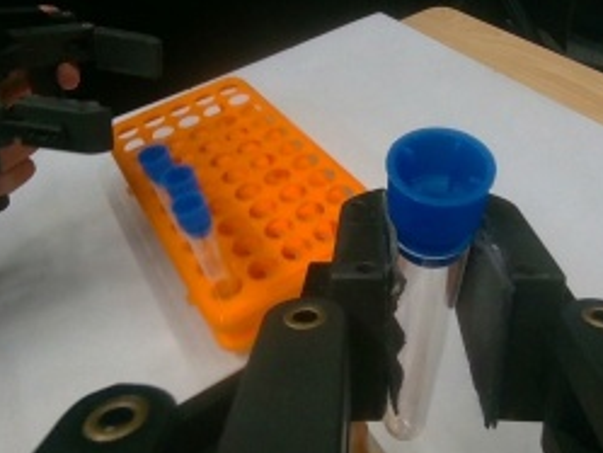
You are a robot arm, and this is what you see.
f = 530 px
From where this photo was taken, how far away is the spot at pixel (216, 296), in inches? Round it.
12in
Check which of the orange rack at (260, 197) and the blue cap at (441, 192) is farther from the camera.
the orange rack
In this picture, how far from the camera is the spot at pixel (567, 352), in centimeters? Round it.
6cm
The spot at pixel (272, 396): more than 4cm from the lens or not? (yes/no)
yes
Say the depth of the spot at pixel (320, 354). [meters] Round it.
0.06m
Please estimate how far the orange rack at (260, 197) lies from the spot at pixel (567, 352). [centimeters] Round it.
30cm
